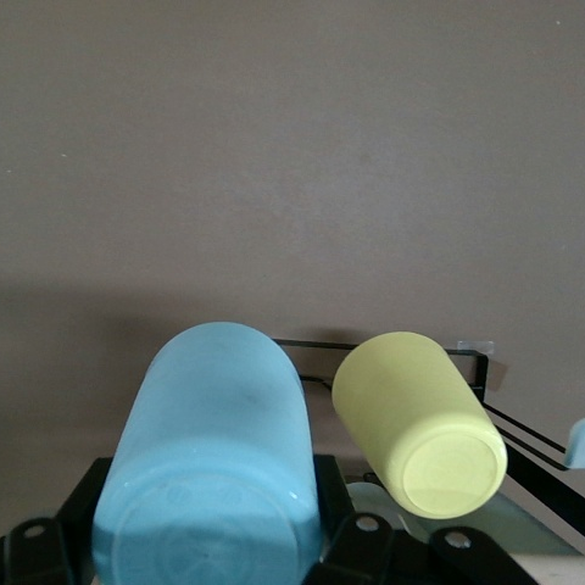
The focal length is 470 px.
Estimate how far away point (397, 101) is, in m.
0.350
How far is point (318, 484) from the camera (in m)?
0.136
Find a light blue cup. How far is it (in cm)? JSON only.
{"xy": [209, 502], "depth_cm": 11.1}
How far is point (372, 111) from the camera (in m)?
0.349
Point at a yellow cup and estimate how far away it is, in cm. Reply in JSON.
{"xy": [406, 405], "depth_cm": 22.6}
